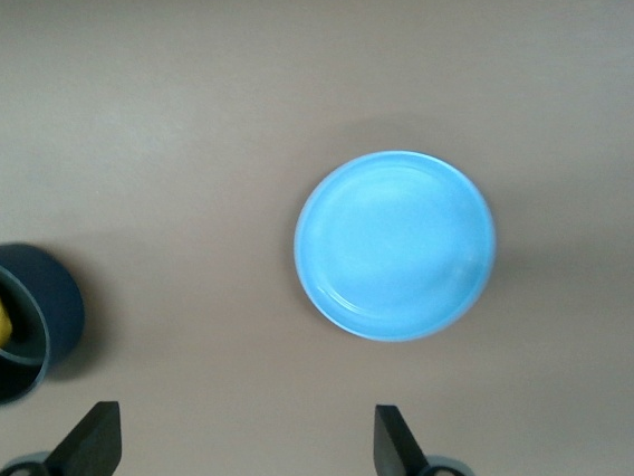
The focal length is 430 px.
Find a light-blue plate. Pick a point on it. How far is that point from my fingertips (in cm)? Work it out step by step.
Where the fingertips would meet: at (251, 412), depth ~ 16.4 cm
Light-blue plate: at (394, 239), depth ~ 45.7 cm
Ahead = object depth - fingertip depth = 45.7 - 16.4 = 29.3 cm
Right of the fingertips ~ 13.2 cm
Down from the fingertips ~ -7.6 cm
Distance = sqrt(ahead**2 + right**2 + down**2) = sqrt(29.3**2 + 13.2**2 + (-7.6)**2) = 33.0 cm
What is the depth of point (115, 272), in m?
0.504
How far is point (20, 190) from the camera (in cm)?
49.2
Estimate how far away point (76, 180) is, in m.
0.484
